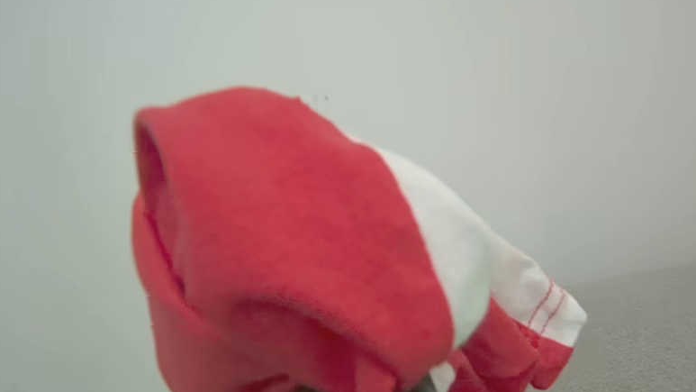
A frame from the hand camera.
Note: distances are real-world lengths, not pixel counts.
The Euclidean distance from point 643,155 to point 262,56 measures 62.3 centimetres.
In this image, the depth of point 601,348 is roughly 35.3 centimetres.
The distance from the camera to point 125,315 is 72.9 centimetres.
